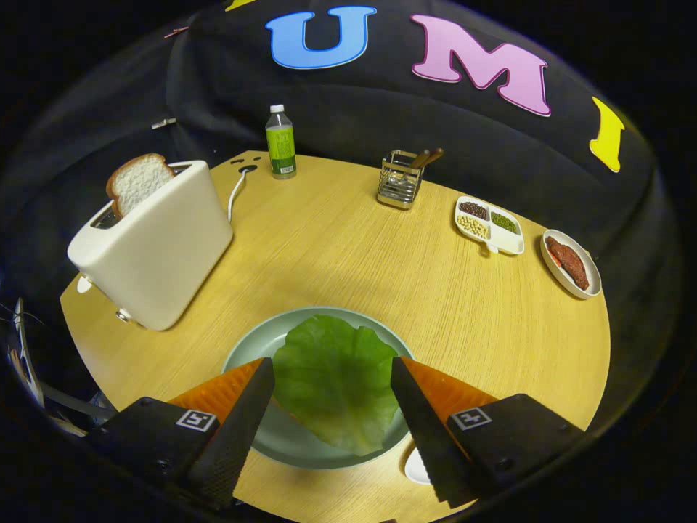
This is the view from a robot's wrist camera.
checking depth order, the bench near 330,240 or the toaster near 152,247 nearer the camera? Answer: It's the toaster.
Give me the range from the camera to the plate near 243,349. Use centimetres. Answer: Around 22 centimetres.
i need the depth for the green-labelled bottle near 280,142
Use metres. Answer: 0.45 metres or so.
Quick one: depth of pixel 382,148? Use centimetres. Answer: Estimated at 57 centimetres.
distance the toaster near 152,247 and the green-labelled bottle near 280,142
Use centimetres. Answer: The distance is about 39 centimetres.
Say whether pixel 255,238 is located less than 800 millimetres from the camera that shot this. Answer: yep
